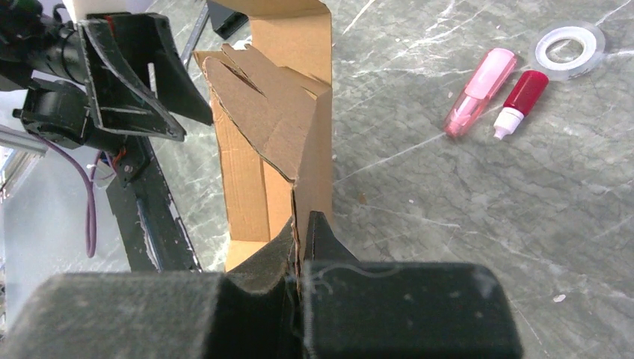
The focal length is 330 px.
How wide does the hand have to open to take the pink pen in millimetres? 23
Estimate depth: the pink pen. [millimetres] 279
Check the length of the pink pen. [millimetres] 86
